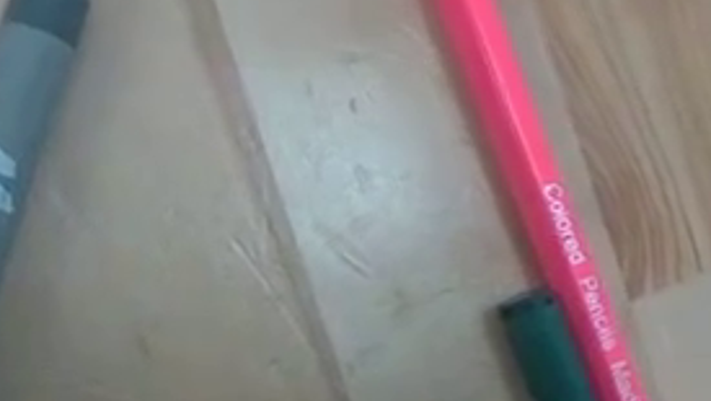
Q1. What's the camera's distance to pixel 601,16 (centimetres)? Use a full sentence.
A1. In camera coordinates, pixel 601,16 has a depth of 12.5 cm.

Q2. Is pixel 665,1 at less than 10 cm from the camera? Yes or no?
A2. no

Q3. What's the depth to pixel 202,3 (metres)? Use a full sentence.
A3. The distance from the camera to pixel 202,3 is 0.110 m.

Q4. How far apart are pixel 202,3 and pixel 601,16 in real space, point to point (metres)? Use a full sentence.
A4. Measured point to point, pixel 202,3 and pixel 601,16 are 0.057 m apart.

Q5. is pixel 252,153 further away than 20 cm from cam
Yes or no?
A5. no

